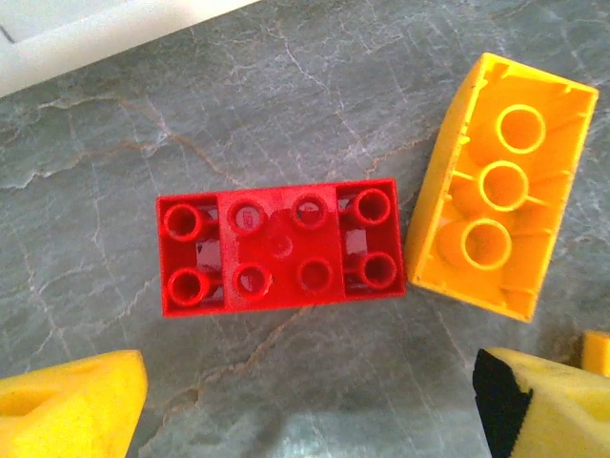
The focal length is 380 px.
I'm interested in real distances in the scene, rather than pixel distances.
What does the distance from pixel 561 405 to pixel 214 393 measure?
8.9 centimetres

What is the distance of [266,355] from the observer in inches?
4.51

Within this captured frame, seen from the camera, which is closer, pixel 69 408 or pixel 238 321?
pixel 69 408

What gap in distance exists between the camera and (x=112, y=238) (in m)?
0.116

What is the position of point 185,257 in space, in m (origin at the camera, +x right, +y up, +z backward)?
(-0.031, -0.007, -0.100)

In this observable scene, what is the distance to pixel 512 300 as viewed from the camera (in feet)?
0.319

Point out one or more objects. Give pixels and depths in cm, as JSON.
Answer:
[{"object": "red two-by-four brick", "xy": [281, 246], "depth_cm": 9.4}, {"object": "upturned yellow-orange brick", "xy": [496, 186], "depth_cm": 9.9}]

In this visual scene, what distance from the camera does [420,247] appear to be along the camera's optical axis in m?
0.096

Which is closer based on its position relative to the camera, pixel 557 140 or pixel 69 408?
pixel 69 408

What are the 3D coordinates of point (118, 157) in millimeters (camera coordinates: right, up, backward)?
(-57, 23, -117)

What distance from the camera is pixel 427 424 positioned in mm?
114

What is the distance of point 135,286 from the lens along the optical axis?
11.5 centimetres

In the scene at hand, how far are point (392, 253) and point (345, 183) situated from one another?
0.071ft

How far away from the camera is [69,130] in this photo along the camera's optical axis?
117mm

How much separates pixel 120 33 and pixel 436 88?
9.3 cm

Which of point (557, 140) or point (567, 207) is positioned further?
point (567, 207)

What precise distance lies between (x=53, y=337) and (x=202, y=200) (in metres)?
0.066

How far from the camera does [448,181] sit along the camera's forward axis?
0.311ft
